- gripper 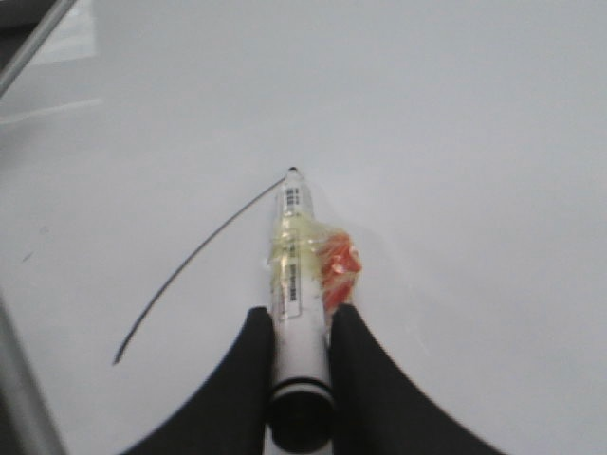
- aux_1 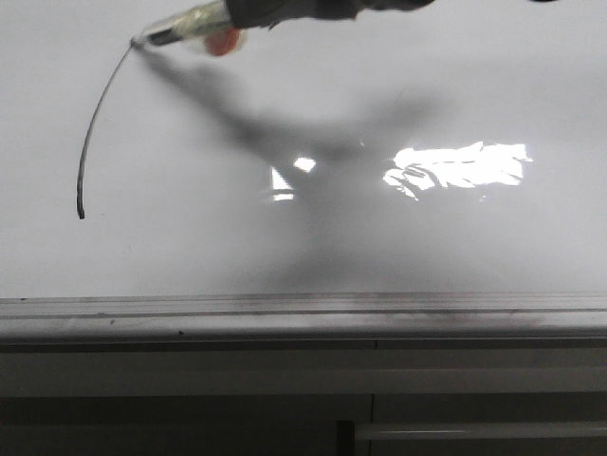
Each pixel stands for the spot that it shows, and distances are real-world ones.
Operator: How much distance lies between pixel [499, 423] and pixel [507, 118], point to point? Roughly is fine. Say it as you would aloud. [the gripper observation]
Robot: twelve centimetres
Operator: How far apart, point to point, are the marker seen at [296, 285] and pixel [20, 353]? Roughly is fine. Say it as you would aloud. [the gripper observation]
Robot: twenty-two centimetres
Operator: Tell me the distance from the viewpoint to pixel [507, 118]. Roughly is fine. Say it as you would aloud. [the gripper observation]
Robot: nineteen centimetres
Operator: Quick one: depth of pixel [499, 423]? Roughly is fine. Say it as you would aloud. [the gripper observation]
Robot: fifteen centimetres
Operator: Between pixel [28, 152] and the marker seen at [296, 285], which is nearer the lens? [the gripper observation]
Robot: the marker seen at [296, 285]
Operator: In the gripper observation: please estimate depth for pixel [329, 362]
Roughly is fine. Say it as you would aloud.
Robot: ten centimetres
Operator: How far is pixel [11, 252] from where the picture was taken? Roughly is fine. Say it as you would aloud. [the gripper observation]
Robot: thirty centimetres
